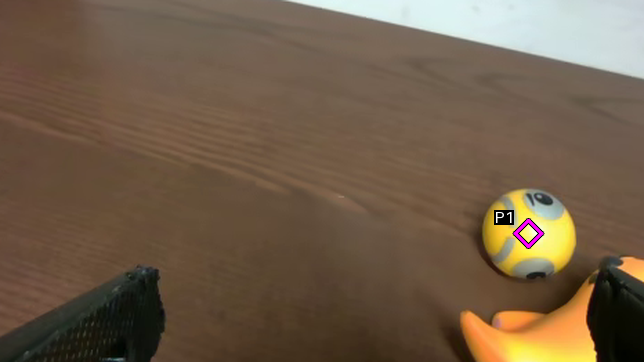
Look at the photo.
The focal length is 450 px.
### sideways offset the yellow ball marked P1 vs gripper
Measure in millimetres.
97 mm to the right

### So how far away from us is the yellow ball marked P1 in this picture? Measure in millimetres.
272 mm

